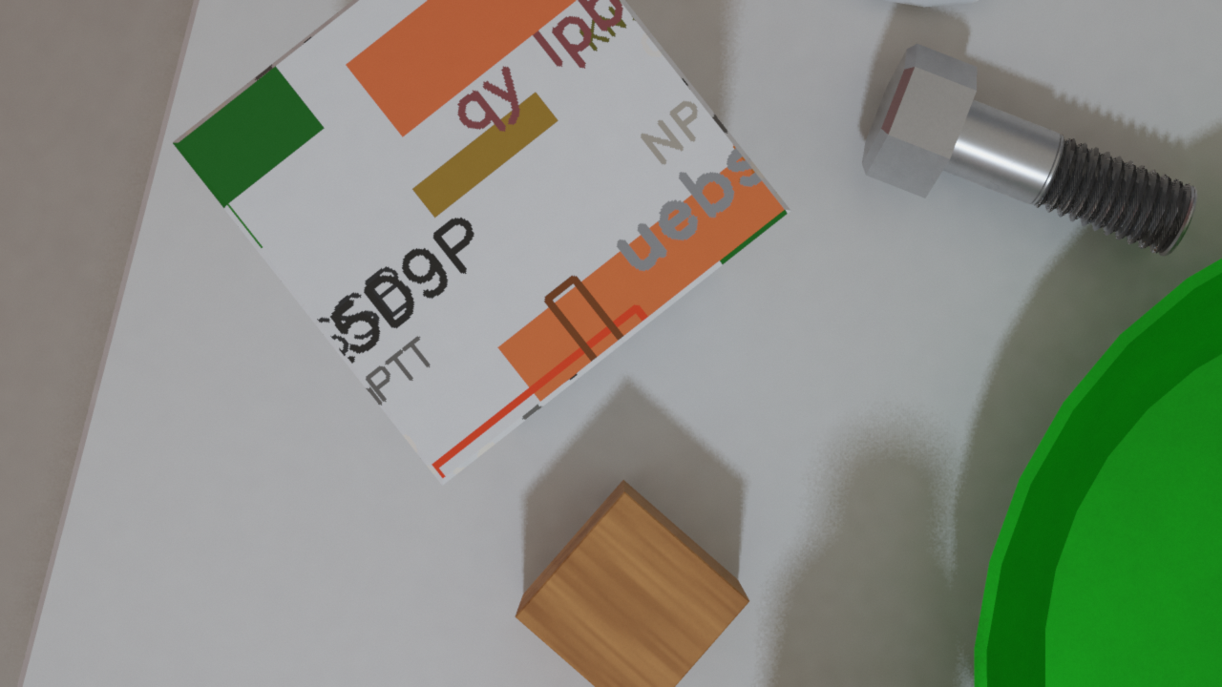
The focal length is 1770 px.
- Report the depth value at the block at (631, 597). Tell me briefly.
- 42.6 cm.
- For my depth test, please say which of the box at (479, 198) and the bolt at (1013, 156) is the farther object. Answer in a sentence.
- That would be the bolt.
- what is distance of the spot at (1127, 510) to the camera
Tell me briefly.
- Maybe 46.2 cm.
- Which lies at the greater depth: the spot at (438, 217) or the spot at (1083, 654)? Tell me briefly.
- Probably the spot at (1083, 654).
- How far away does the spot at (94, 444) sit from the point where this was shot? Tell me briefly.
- Around 46.6 cm.
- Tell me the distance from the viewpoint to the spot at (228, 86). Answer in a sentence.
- It's roughly 46.6 cm from the lens.
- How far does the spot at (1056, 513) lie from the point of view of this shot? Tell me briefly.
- About 44.7 cm.
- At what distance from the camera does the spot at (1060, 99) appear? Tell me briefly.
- 46.6 cm from the camera.
